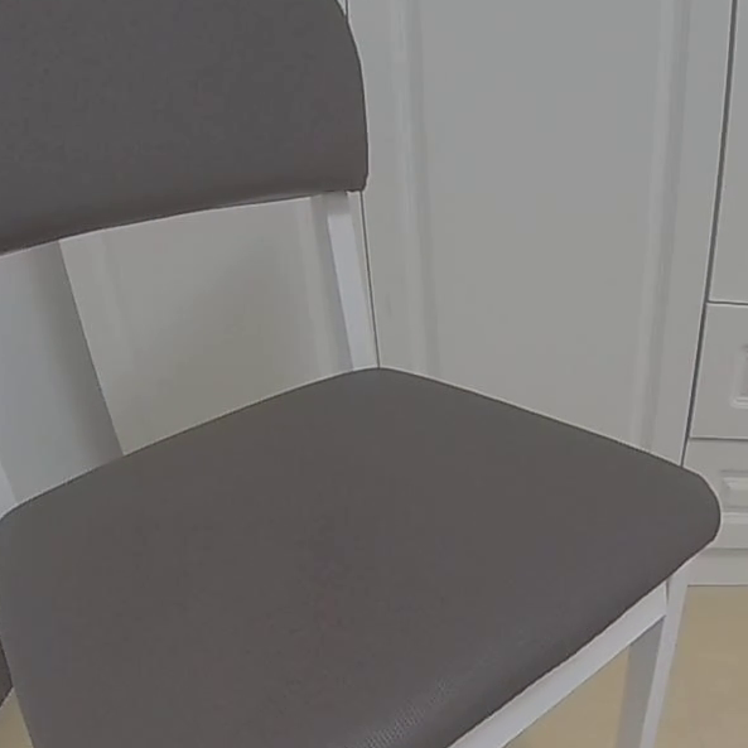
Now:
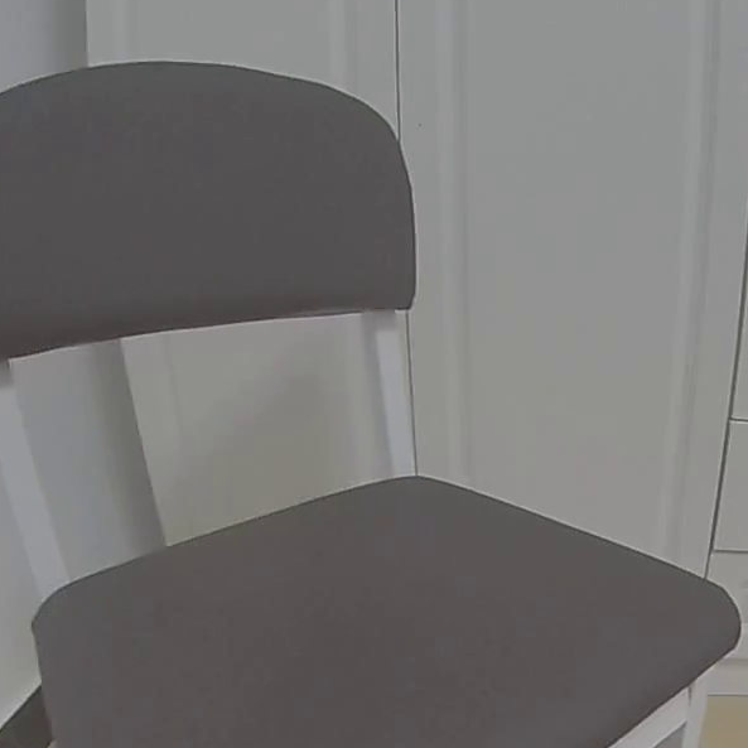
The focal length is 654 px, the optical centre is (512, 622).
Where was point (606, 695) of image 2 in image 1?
[582, 593]
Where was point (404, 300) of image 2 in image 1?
[356, 181]
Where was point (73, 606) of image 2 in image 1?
[24, 530]
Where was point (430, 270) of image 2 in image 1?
[384, 150]
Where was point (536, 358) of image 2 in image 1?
[501, 240]
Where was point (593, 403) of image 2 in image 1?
[562, 285]
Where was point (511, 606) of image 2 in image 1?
[480, 500]
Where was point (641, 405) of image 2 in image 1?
[613, 287]
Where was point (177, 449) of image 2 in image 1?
[127, 355]
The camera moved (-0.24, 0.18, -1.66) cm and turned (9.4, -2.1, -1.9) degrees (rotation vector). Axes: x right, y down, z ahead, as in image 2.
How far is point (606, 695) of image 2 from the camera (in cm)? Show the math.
Same point in image 1: (582, 593)
Lens distortion: small
Without the rotation = (582, 593) rotated by (-9.4, 2.1, 1.9) degrees = (606, 704)
Disparity in y = 704 - 695 = 9 px, too small to triangulate
Depth ≈ 32.7 cm
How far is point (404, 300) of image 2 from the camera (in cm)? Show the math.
Same point in image 1: (356, 181)
Lens distortion: too large to triangulate
Depth ≈ 56.2 cm
